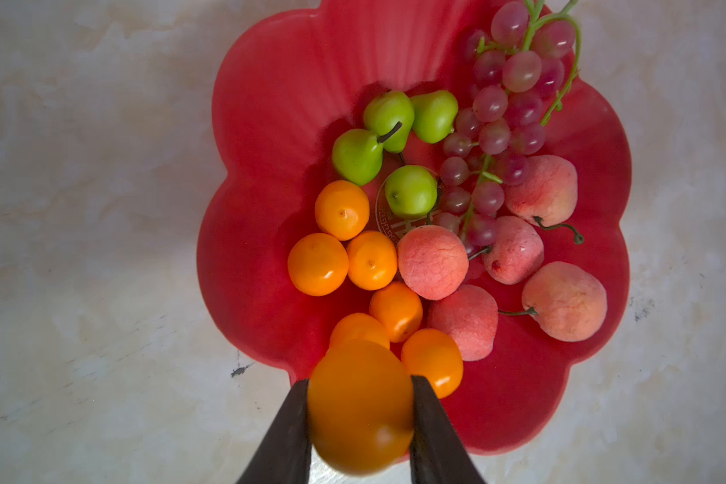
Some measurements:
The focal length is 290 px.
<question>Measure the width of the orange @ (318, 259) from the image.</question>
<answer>0.031 m</answer>
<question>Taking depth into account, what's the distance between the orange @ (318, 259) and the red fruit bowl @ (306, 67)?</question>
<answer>0.095 m</answer>
